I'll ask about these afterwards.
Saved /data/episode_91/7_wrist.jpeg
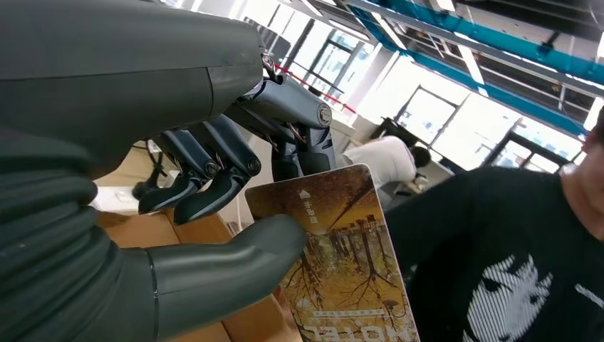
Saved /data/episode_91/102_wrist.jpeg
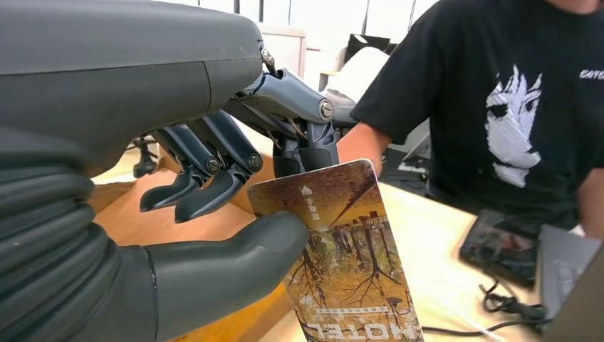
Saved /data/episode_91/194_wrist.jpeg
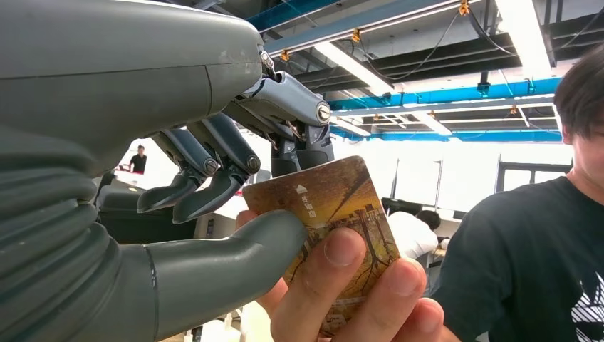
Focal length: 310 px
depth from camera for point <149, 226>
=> 69.2cm
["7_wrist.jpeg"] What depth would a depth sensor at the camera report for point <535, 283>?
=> 45.1cm
